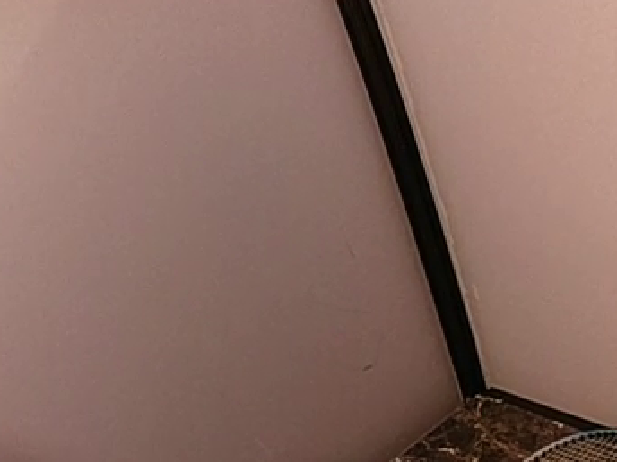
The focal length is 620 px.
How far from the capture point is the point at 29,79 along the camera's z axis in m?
0.574

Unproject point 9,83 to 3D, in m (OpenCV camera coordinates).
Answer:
(-0.302, -0.153, 0.563)

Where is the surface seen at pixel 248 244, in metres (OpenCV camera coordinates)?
(-0.070, 0.015, 0.712)

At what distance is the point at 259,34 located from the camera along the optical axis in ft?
2.305

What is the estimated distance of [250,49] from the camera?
2.288 feet

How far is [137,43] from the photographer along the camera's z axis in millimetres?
630

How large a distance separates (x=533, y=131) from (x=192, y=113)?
37.1 cm

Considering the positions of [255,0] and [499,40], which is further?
[255,0]

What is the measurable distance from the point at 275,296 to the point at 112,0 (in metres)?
0.390

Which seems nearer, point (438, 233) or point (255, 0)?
point (255, 0)

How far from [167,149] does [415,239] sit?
367mm

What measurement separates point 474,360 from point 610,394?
0.796 feet

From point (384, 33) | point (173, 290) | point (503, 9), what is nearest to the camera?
point (503, 9)

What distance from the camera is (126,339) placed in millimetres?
641

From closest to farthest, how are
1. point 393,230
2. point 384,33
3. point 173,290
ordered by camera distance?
point 173,290 < point 384,33 < point 393,230

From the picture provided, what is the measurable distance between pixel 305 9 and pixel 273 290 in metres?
0.348

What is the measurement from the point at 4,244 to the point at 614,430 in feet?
2.356

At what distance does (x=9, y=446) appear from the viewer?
22.60 inches

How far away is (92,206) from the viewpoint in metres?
0.616

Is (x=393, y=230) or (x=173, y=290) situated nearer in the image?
(x=173, y=290)

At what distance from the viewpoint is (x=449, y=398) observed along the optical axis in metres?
0.898

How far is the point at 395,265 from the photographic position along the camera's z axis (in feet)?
2.717

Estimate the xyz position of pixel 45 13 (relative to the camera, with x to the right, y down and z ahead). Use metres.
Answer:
(-0.273, -0.229, 0.576)
